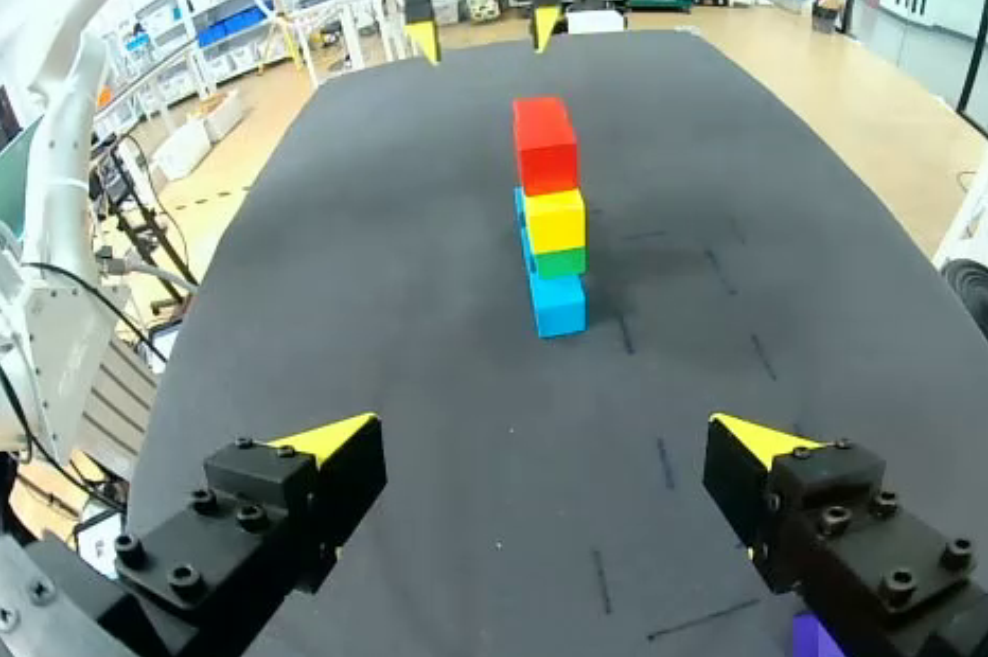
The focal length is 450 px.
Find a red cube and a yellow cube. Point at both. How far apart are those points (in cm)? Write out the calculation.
Red cube: pixel (543, 136), depth ≈ 22.6 cm
Yellow cube: pixel (554, 215), depth ≈ 23.4 cm
Difference across the image ≈ 4.1 cm
Depth difference = 23.4 - 22.6 = 0.8 cm
Straight-line distance = √(difference across the image² + depth difference²) = √(4.1² + 0.8²) = 4.2 cm
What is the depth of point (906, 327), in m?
0.261
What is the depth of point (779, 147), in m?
0.429
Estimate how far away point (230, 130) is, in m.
2.419
